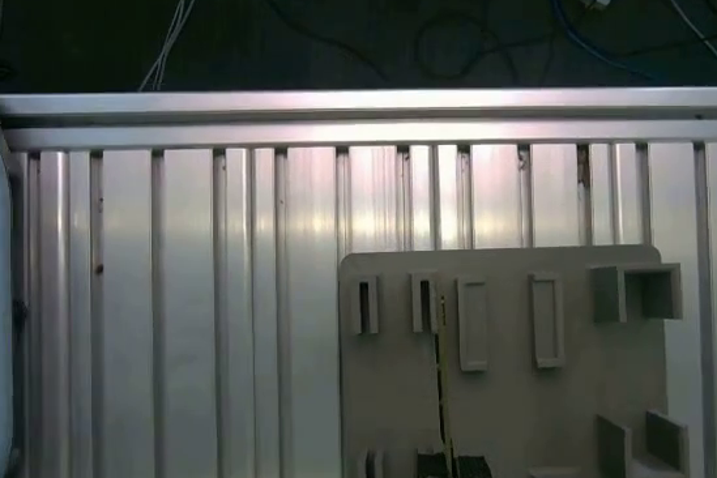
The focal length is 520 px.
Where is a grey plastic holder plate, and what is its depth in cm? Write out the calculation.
Pixel: (546, 367)
Edge pixels: (343, 396), (664, 389)
Size in the image = √((664 - 343)² + (396 - 389)²) = 321 px
Real size ≈ 20.5 cm
Depth = focal length × real size / size in the image = 520 × 20.5 / 321 = 33.2 cm
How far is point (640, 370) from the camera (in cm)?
33.0
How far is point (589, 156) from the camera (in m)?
0.34
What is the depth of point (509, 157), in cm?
34.0
